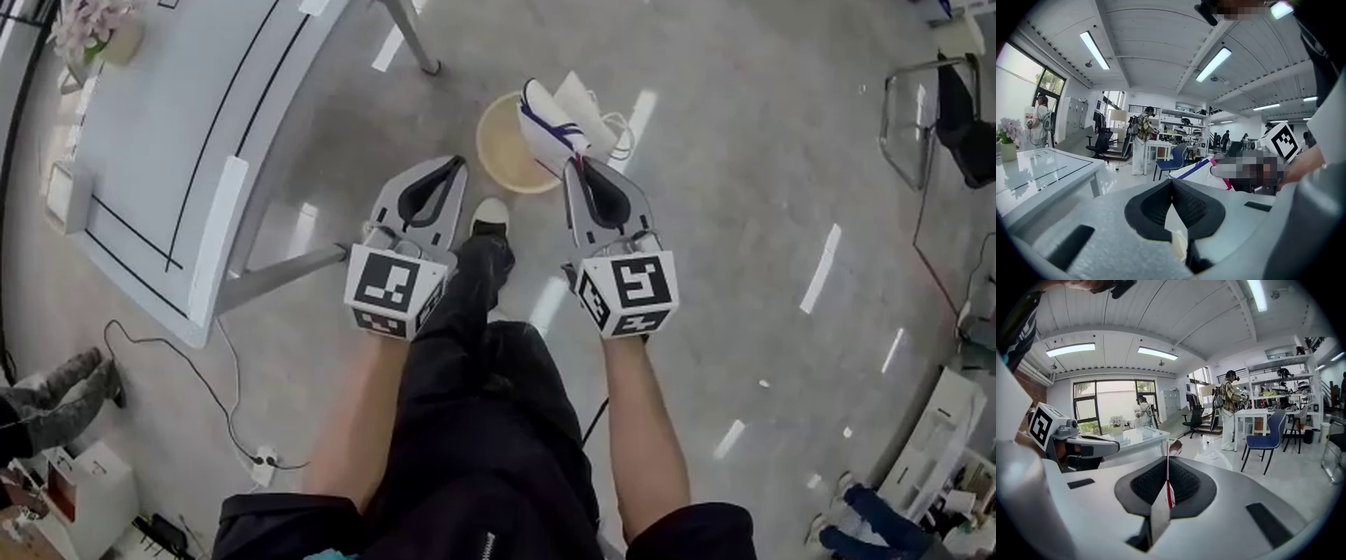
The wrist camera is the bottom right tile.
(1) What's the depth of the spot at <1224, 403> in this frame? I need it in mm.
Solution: 1334mm
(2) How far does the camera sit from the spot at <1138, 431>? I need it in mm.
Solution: 842mm
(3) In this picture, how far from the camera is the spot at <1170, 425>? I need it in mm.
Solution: 3297mm
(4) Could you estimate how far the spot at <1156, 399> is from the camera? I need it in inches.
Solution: 159.2in
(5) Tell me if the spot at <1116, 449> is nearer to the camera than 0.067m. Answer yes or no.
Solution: no
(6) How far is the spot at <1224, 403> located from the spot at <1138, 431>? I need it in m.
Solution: 1.485m
